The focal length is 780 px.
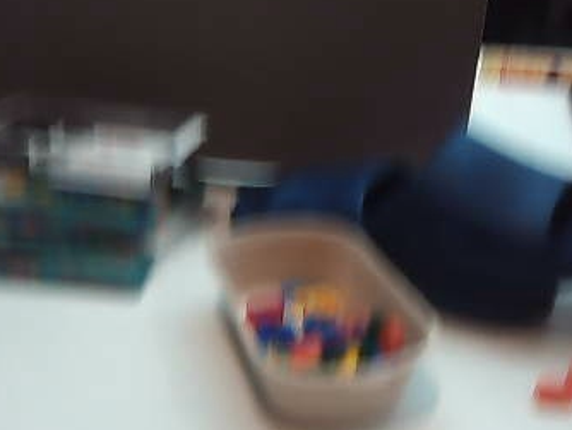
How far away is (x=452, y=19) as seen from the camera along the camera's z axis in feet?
2.230

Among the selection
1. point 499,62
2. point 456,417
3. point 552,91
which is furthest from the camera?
point 499,62

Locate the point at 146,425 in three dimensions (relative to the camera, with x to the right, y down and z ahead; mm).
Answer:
(-80, 120, 441)

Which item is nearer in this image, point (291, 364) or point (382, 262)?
point (291, 364)

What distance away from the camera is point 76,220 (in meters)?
0.603

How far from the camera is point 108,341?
0.518 metres

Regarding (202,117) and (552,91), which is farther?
(552,91)

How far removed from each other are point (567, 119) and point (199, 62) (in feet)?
1.859

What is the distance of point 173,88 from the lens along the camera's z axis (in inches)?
28.69

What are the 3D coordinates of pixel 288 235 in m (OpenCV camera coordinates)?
(0.002, 0.015, 0.576)

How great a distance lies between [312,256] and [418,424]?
0.545 feet

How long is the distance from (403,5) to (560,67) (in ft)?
2.242

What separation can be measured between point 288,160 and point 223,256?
22.0 centimetres

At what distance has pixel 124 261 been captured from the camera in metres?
0.593

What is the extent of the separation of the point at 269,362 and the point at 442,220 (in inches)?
7.23

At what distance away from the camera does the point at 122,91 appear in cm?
73.6

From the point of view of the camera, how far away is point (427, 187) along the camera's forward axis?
1.770ft

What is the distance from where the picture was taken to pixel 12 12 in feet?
2.355

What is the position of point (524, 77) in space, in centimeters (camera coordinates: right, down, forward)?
(38.1, -21.8, 125.2)

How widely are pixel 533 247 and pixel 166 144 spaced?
0.312 m

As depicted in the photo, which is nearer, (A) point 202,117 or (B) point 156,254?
(B) point 156,254

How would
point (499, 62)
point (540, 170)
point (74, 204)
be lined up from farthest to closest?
1. point (499, 62)
2. point (74, 204)
3. point (540, 170)

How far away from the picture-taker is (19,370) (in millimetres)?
485
